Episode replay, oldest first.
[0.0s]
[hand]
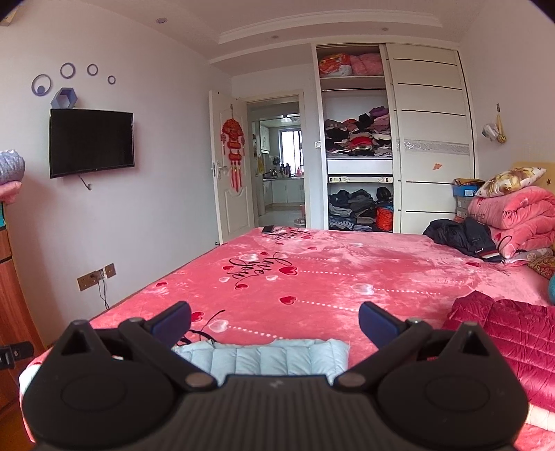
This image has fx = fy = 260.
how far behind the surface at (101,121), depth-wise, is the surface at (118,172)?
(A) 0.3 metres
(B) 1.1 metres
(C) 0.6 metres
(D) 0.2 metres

A

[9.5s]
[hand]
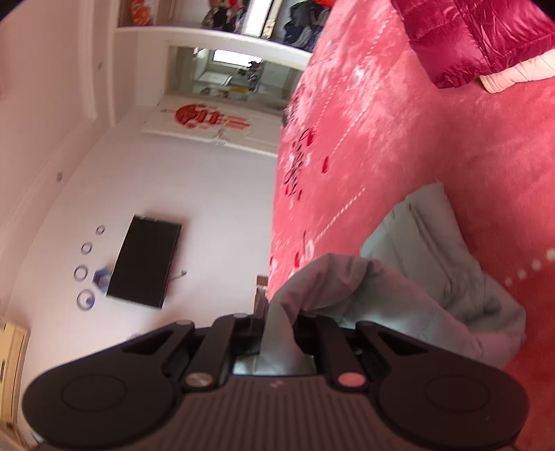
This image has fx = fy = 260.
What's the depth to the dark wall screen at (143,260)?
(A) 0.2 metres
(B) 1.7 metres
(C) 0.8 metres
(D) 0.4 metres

B

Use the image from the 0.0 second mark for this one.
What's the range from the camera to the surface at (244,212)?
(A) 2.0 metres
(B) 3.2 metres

B

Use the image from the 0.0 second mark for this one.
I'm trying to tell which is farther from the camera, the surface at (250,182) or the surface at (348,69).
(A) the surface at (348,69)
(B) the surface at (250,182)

B

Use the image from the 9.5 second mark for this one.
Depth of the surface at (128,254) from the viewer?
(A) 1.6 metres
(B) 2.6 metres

A

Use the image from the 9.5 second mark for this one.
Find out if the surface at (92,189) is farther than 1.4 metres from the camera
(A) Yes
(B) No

A

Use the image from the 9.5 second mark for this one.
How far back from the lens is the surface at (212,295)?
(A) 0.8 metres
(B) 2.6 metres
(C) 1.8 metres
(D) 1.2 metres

C

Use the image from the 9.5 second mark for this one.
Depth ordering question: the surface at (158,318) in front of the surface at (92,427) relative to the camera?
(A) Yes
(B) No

B

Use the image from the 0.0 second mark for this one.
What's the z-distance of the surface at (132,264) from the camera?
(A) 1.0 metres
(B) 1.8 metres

B

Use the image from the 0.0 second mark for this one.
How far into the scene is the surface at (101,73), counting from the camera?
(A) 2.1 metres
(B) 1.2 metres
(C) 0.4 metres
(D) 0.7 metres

B

